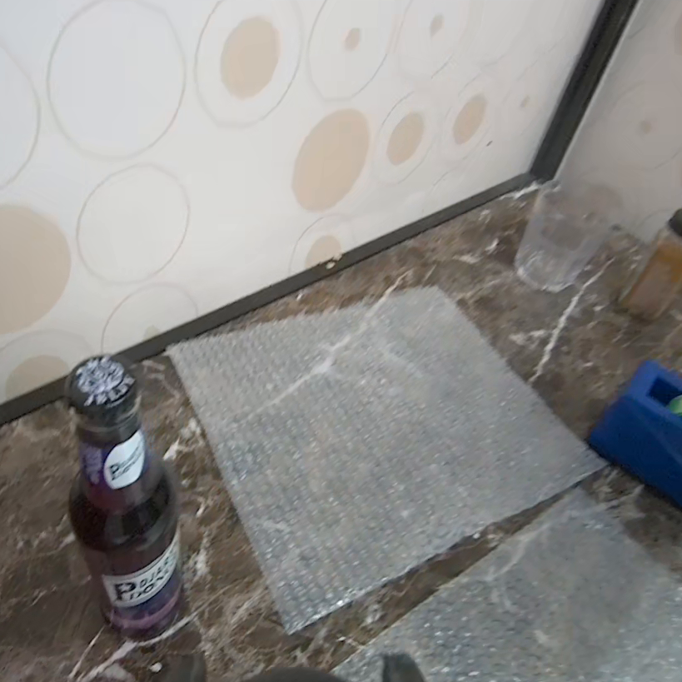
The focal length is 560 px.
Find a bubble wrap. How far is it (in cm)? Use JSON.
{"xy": [384, 438], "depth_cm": 48.0}
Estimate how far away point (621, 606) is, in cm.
41.0
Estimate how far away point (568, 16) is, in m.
0.68
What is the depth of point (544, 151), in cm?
83.5
